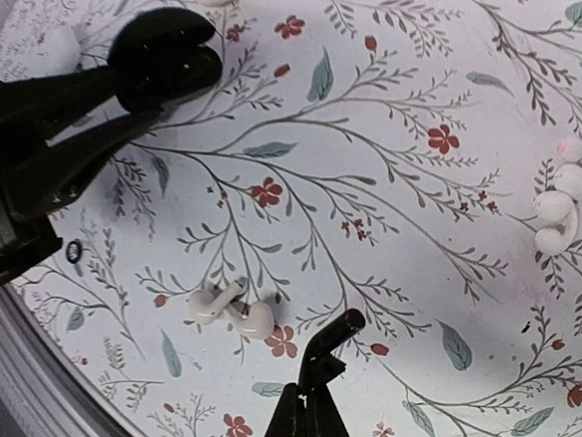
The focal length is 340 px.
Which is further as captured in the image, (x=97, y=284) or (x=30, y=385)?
(x=30, y=385)

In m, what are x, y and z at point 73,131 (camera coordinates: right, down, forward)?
(-0.178, -0.071, 0.232)

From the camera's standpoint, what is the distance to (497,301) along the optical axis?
0.417 feet

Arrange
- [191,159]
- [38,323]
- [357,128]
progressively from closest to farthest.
[357,128] → [191,159] → [38,323]

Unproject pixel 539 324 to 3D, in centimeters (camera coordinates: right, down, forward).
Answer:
(11.1, 4.7, 11.9)

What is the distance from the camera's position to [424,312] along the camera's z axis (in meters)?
0.138

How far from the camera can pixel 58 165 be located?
0.395 feet

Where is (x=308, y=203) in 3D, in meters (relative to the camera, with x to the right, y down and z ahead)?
(0.008, -0.007, 0.160)

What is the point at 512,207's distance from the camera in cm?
12.8

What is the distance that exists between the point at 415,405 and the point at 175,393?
13.8 centimetres

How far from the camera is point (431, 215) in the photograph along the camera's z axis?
141mm

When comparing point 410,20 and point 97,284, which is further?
point 97,284

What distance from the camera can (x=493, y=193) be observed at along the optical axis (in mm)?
131

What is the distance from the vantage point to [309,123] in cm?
16.3

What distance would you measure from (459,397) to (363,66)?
6.55 inches

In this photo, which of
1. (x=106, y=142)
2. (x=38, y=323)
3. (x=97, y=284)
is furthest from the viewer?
(x=38, y=323)

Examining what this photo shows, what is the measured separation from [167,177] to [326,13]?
131 millimetres

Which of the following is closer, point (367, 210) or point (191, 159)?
point (367, 210)

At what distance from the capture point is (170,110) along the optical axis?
19.5 centimetres

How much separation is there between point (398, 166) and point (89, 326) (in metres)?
0.230

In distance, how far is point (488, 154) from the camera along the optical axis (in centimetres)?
13.3

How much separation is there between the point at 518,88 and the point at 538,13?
53 mm

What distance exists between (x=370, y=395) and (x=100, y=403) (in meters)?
0.204
